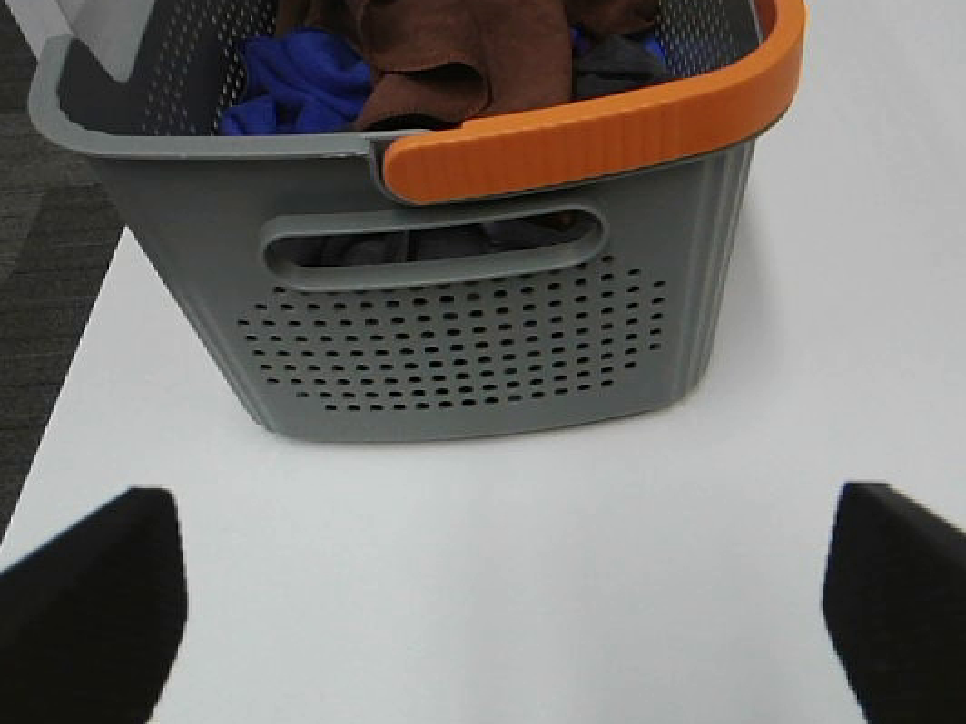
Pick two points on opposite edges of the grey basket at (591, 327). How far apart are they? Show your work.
Actual size ≈ 28.9 cm
Opposite edges: (41, 65), (699, 372)
Size in pixels = √((699 − 41)² + (372 − 65)²) = 726 px
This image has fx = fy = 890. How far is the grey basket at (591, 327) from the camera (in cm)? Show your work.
Depth = focal length × actual size / size in pixels = 890 × 28.9 / 726 = 35.4 cm
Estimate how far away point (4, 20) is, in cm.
216.1
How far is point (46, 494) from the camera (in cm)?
42.7
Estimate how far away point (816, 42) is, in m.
0.615
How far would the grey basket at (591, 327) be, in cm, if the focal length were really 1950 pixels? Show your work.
Depth = focal length × actual size / size in pixels = 1950 × 28.9 / 726 = 77.6 cm
